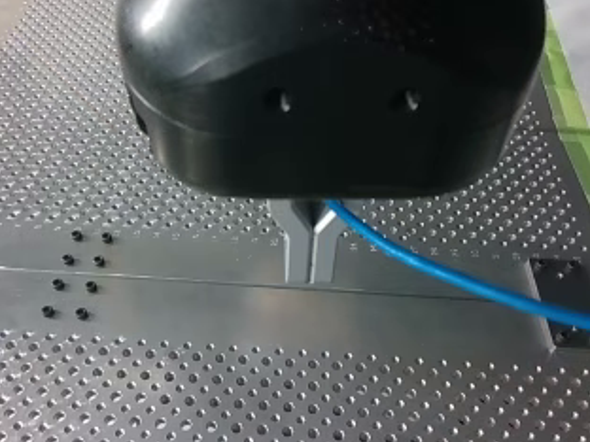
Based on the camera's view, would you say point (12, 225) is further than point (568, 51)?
No

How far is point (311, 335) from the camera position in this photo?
50.5 centimetres

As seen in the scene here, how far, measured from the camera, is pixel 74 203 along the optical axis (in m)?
0.60

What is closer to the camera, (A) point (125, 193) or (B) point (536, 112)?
(A) point (125, 193)

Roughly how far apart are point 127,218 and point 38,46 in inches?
14.25

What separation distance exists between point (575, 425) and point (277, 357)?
244mm

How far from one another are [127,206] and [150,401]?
0.22 metres

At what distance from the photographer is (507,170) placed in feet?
2.19

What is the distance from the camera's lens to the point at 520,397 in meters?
0.48

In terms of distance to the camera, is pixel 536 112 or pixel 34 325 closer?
pixel 34 325

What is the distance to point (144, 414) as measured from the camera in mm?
447

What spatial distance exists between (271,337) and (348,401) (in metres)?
0.09

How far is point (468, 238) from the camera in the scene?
0.59 m

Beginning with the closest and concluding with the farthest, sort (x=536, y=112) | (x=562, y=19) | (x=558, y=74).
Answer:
(x=536, y=112), (x=558, y=74), (x=562, y=19)

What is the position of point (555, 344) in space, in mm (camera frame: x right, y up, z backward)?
(225, -108, -509)

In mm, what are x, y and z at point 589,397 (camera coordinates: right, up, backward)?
(241, -146, -481)

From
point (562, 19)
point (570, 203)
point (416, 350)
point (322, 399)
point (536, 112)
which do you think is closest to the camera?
point (322, 399)

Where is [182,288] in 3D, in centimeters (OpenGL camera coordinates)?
(-10.5, -6.3, -53.2)

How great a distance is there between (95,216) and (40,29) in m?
0.39

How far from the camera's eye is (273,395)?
46.8cm

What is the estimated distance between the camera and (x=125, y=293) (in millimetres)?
524

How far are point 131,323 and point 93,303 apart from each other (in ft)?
0.14

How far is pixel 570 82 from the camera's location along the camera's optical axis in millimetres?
794
